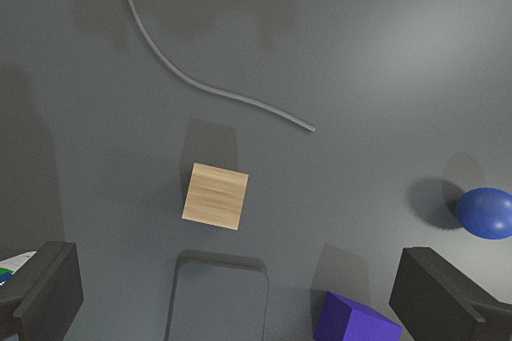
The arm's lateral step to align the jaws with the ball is 19 cm to the right.
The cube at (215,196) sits 11 cm from the gripper's fingertips.
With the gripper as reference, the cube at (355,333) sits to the right.
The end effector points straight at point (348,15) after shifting 11 cm to the right and 10 cm up.
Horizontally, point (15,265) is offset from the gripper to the left.
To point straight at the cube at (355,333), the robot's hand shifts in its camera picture down.
